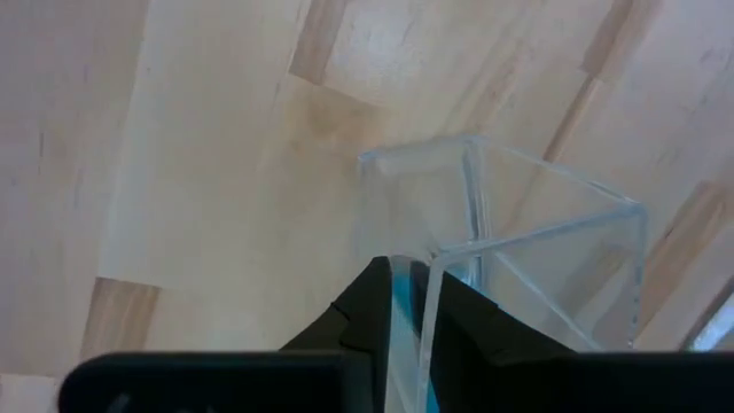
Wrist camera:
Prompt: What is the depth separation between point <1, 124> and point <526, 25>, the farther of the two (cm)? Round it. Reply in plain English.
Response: With point <1, 124> set to zero depth, point <526, 25> sits at 3 cm.

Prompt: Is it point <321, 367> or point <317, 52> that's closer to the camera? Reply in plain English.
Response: Comparing how far point <321, 367> and point <317, 52> are from the camera, the nearer is point <321, 367>.

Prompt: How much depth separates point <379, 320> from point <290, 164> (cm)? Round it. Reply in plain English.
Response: Measured from the camera, point <290, 164> sits behind point <379, 320> by 7 cm.

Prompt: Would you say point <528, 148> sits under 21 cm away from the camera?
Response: yes

